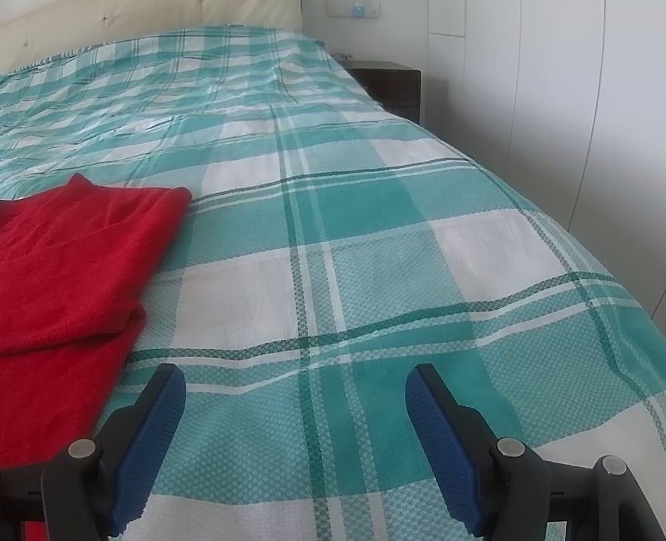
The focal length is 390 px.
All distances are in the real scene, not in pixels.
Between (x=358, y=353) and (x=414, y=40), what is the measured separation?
1945 millimetres

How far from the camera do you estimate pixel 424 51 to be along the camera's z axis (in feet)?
5.63

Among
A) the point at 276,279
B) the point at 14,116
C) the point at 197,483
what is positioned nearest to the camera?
the point at 197,483

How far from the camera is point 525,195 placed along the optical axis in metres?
1.21

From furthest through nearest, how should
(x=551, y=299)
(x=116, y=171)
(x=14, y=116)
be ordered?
(x=14, y=116) > (x=116, y=171) > (x=551, y=299)

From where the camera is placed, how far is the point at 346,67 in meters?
1.39

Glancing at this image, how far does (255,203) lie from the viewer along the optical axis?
1.038 feet

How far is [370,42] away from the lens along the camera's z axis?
5.410 ft

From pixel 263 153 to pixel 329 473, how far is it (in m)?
0.34

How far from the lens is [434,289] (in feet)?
0.74

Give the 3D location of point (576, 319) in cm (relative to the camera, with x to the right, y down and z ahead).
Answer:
(14.4, 2.8, 19.5)

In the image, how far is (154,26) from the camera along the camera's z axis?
1227 mm

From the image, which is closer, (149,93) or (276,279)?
(276,279)

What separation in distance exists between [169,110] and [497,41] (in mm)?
1164

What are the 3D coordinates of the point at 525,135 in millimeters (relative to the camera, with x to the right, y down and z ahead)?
(664, -453, 1148)

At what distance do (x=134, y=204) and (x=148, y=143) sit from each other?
0.26m

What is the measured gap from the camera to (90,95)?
1028 mm

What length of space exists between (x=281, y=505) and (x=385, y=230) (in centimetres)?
19.2

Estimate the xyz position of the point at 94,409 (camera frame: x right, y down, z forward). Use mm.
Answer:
(-120, 72, 161)

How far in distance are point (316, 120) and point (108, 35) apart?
1.35 m

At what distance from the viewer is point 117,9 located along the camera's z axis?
115.8 cm

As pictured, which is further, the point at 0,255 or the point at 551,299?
the point at 0,255
